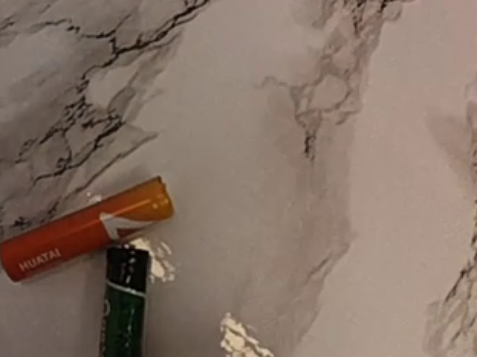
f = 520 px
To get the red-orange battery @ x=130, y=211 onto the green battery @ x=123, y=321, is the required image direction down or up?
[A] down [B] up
[A]
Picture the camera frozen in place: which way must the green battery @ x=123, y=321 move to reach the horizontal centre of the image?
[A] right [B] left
[A]
